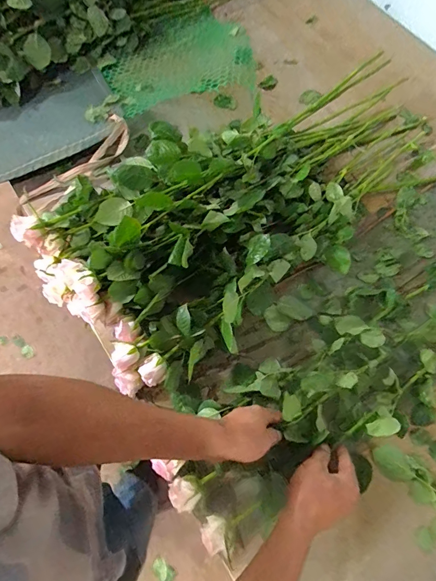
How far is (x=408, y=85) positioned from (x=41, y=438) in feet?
3.060

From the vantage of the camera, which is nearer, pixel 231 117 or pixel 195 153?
pixel 195 153

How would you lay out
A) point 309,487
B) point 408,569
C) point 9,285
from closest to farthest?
point 309,487
point 408,569
point 9,285

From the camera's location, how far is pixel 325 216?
2.128 ft

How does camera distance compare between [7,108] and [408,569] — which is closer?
[408,569]

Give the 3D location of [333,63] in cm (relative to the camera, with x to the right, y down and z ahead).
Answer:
(26.2, -51.6, 83.4)

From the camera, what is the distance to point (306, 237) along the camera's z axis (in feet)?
2.079

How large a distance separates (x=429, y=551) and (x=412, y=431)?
0.503 ft

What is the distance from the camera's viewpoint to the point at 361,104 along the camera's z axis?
76.8cm

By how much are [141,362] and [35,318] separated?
963 millimetres

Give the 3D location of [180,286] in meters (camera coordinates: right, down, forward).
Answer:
(-0.062, -0.007, 0.615)

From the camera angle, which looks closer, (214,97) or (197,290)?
(197,290)

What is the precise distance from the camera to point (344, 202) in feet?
2.152

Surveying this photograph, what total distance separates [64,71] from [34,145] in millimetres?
200

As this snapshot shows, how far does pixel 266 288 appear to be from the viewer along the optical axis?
2.133ft

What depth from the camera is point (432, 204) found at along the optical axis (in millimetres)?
714

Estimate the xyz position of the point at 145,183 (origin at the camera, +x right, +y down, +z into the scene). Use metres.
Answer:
(-0.118, -0.175, 0.604)

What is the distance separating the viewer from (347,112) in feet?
2.490

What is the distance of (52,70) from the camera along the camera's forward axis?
74.7cm

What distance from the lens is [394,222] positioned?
699 mm

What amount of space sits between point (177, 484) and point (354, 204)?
1.771 ft

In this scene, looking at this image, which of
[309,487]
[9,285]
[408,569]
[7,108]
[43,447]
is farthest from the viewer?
[9,285]

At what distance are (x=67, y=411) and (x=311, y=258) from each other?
1.471ft
